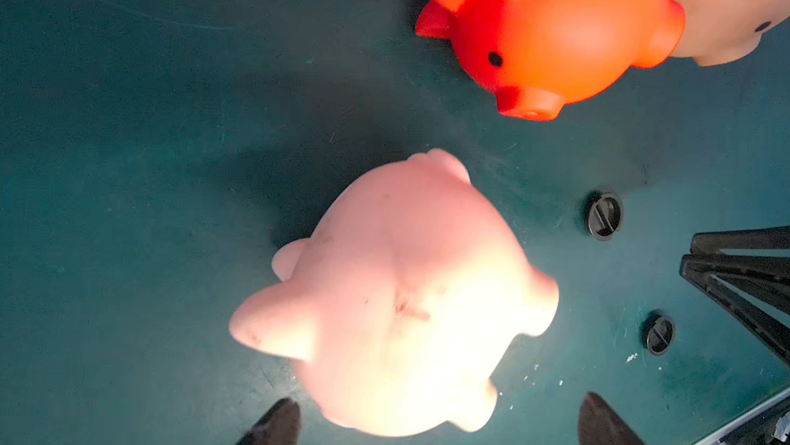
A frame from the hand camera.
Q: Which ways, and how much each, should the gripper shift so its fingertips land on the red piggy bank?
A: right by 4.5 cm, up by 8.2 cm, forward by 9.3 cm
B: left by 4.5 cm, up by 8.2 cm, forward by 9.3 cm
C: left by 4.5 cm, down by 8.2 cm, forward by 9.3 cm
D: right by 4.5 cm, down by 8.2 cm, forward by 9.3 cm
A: A
